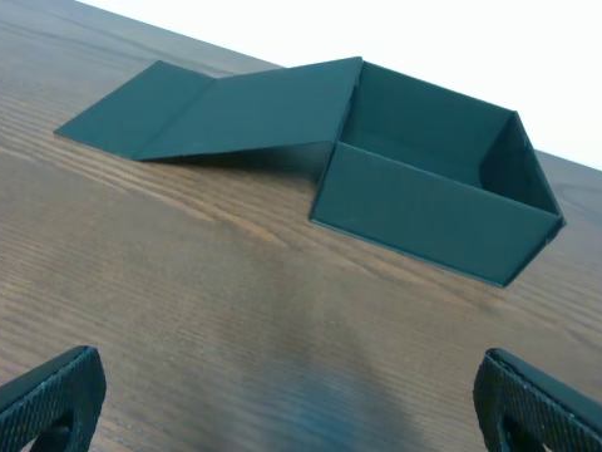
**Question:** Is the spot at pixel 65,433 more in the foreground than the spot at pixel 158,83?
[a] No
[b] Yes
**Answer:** [b]

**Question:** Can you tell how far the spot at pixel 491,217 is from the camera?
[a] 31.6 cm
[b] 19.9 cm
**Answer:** [a]

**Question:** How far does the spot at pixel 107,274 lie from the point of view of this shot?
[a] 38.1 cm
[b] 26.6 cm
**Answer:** [b]

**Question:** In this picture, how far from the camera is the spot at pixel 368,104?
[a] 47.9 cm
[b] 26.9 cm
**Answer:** [a]

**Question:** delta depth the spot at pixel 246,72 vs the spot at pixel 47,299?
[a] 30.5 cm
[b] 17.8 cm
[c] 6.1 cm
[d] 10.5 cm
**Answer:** [a]

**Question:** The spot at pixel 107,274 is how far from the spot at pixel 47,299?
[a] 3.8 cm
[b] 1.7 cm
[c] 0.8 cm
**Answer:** [a]

